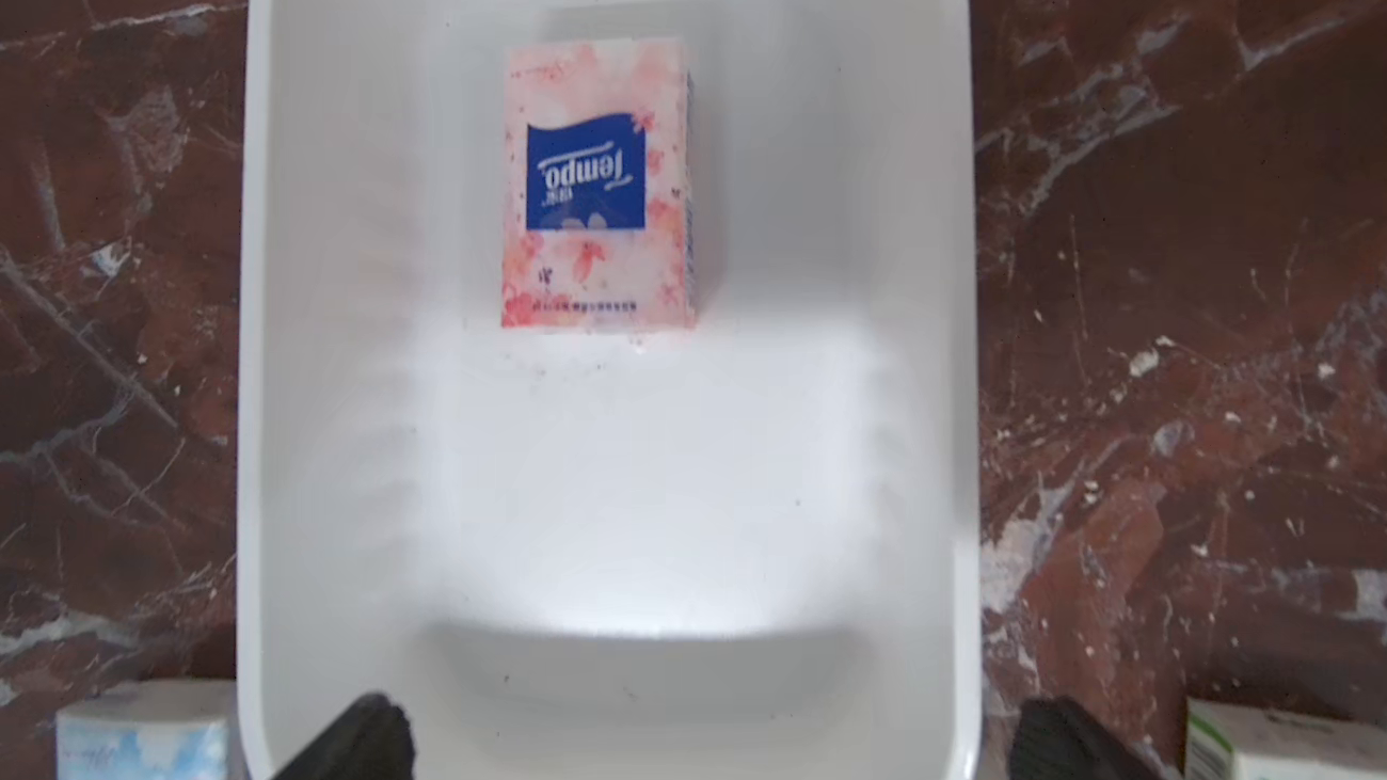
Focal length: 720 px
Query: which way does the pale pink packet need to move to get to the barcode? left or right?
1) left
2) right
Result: 2
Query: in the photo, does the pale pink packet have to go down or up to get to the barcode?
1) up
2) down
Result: 2
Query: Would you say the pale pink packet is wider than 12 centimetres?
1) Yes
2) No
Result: 2
